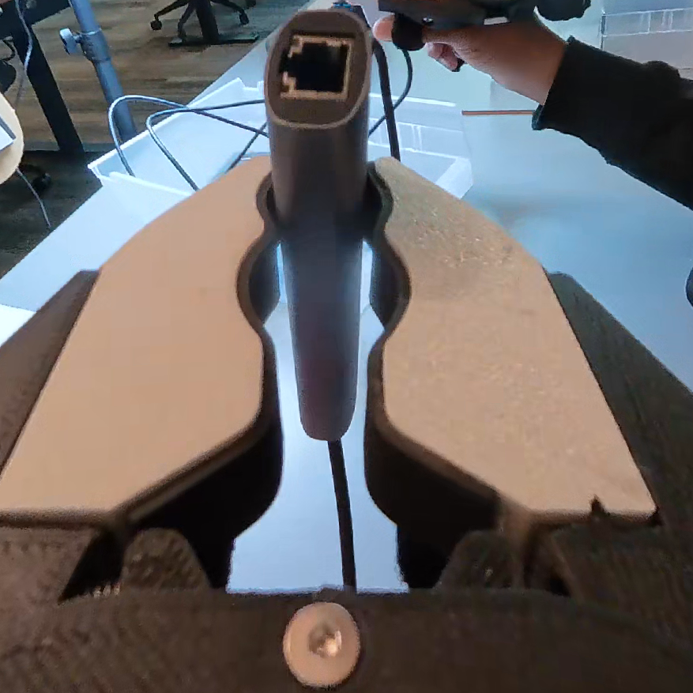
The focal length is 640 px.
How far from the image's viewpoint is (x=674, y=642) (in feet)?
0.202

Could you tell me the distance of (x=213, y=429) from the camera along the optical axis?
74 mm

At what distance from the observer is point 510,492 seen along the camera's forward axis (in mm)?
71

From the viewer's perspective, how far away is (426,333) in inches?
3.40

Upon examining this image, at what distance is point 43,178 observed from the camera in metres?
2.331

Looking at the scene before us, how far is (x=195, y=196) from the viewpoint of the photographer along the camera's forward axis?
106 millimetres

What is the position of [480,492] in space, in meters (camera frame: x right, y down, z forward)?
(0.014, 0.014, 0.071)

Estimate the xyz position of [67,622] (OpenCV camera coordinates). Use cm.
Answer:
(-2.3, 2.1, 5.6)

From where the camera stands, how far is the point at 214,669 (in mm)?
55

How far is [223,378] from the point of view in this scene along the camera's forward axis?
80mm

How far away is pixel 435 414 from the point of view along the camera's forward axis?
0.253 feet
